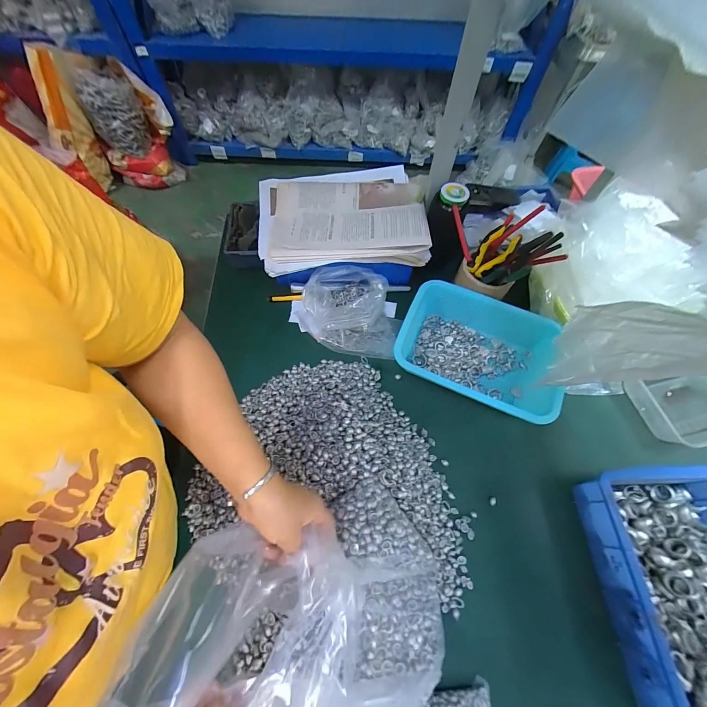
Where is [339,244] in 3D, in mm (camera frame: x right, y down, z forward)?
(-24, -192, 549)

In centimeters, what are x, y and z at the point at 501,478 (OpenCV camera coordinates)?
(23.6, 19.8, 49.9)

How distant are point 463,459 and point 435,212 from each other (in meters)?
0.434

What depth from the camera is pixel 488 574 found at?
437mm

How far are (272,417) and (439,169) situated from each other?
1.679 ft

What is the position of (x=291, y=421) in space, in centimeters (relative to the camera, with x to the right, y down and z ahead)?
(-9.8, 10.6, 49.2)

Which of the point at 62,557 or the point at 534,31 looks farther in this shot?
the point at 534,31

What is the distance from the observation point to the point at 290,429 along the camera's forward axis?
487 millimetres

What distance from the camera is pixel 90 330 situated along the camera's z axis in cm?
19.4

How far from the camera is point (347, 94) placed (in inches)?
70.08

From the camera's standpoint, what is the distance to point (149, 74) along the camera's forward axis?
1.988m

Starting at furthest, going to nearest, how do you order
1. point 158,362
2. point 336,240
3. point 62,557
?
point 336,240, point 158,362, point 62,557

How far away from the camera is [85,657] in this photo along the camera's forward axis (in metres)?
0.186

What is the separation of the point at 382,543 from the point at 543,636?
0.263 metres

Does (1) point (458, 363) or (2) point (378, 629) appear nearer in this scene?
(2) point (378, 629)

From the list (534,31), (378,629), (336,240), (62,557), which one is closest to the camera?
(62,557)

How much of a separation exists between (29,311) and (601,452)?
706 mm

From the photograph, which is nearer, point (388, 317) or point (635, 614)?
point (635, 614)

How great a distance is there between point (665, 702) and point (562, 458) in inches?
10.75

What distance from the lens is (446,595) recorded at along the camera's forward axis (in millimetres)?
420

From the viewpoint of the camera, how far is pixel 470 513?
47.0 centimetres

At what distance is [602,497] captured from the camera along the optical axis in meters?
0.428

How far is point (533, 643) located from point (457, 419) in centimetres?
29.9
